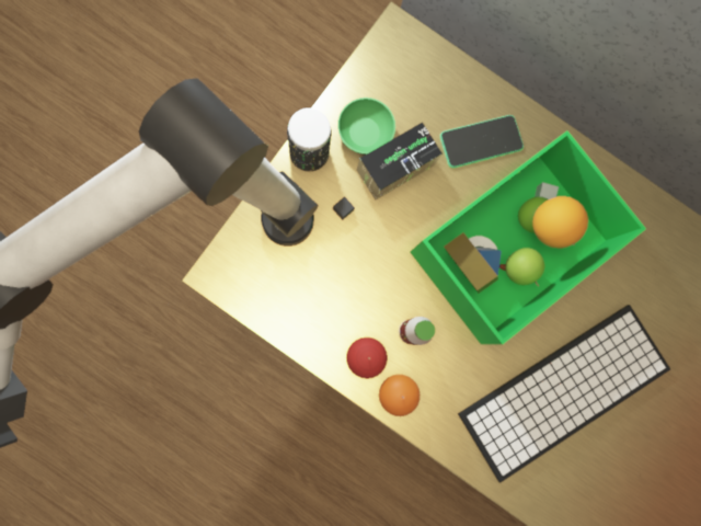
Let me know the depth of the phone seen at (481,141).
42.7 inches

What distance separates the box seen at (399,160) from pixel (218,162)?
23.2 inches

how far away is the bottle seen at (416,331) from the camera in this shot
35.9 inches

How much more depth does the box seen at (399,160) have than pixel (218,162)?
21.8 inches

How much distance separates the camera from the block seen at (471,263)?
38.4 inches

